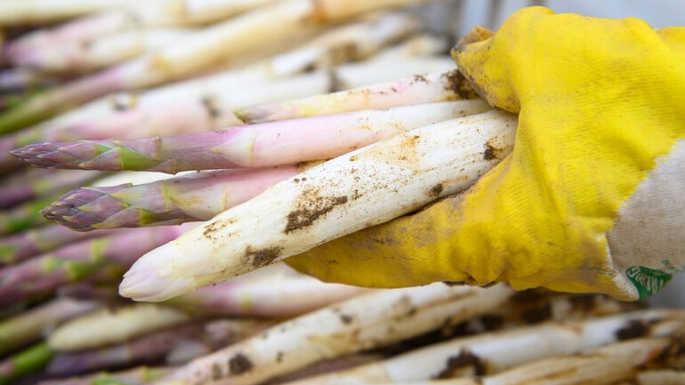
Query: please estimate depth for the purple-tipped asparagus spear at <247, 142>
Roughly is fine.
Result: It's roughly 38 cm from the lens.
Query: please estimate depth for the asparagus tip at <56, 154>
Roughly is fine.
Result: It's roughly 37 cm from the lens.
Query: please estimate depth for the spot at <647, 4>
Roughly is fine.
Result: It's roughly 52 cm from the lens.
